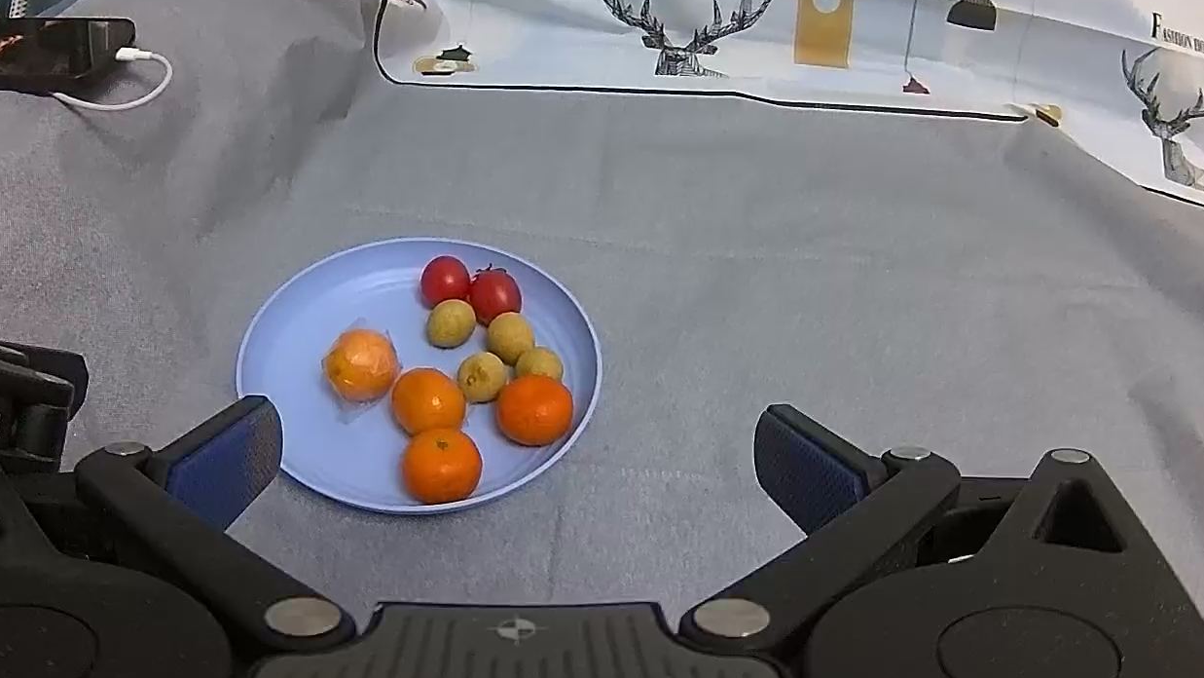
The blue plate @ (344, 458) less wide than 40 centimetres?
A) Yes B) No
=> A
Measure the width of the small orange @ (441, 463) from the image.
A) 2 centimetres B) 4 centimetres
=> B
